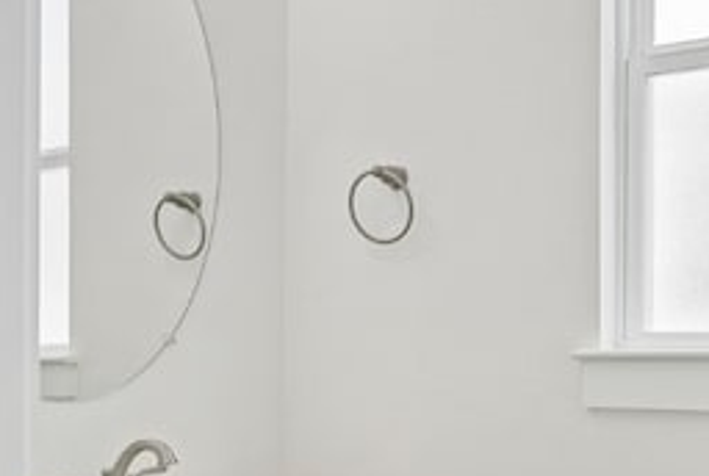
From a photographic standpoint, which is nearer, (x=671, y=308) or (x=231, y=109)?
(x=671, y=308)

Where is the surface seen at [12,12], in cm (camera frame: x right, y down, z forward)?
(-25, -17, 79)

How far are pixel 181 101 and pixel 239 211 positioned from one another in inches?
9.8

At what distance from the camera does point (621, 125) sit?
1704 mm

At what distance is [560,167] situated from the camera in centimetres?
169

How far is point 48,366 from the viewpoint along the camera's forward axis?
1647 millimetres

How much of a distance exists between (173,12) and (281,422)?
2.78 ft

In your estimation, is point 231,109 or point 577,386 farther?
point 231,109

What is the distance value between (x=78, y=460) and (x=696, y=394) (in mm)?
1042

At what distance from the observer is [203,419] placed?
186cm

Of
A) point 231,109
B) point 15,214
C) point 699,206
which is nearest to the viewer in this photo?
point 15,214

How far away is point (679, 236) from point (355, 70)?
763 millimetres

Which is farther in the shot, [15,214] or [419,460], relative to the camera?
[419,460]

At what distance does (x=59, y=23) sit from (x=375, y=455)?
967 mm

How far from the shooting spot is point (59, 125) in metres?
1.71

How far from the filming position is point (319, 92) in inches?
80.8

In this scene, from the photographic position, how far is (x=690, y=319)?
5.29 ft

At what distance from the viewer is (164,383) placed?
5.91ft

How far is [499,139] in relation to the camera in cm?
177

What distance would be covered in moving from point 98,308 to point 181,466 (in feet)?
1.12

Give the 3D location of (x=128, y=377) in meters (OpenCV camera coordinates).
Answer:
(-0.38, 0.25, 1.72)

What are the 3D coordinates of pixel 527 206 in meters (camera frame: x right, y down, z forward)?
(0.33, -0.06, 1.72)

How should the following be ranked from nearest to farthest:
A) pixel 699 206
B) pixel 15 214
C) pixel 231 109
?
pixel 15 214 < pixel 699 206 < pixel 231 109
